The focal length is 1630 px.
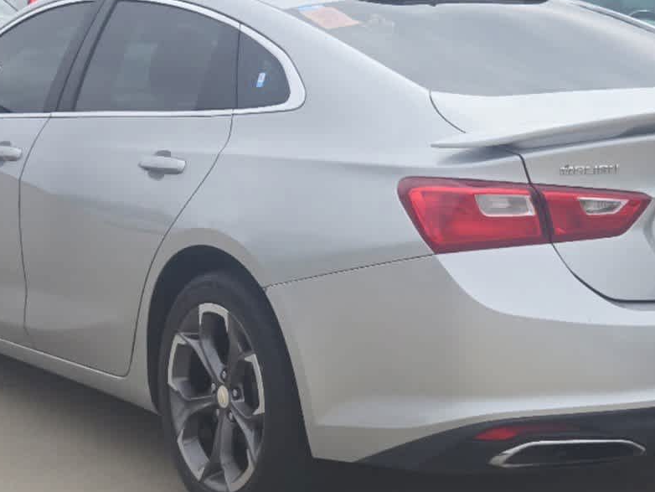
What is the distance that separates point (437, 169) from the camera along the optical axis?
393cm

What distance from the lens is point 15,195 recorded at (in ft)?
18.2

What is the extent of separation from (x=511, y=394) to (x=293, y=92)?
115 cm

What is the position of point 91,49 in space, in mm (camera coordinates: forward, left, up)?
(5457, 786, 654)

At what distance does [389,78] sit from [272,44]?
0.48 meters

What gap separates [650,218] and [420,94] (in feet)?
2.27

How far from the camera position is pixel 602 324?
3.82 m

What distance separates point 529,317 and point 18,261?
2290mm

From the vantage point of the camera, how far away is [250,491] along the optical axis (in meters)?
4.46

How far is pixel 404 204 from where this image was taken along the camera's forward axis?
3.96 meters

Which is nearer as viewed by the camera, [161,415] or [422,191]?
[422,191]

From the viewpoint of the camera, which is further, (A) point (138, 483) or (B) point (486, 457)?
(A) point (138, 483)

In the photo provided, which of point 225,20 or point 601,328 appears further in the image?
point 225,20

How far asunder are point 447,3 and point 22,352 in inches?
74.9

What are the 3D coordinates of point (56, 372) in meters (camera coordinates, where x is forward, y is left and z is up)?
(5.49, 0.91, -0.42)

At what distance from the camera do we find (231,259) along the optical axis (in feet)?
14.8

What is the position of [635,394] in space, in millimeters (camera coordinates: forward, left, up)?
(3838, -724, -349)

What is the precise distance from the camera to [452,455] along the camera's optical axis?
12.9ft

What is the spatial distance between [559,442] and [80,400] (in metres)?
2.72

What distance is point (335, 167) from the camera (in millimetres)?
4194

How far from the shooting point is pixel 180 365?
472 cm
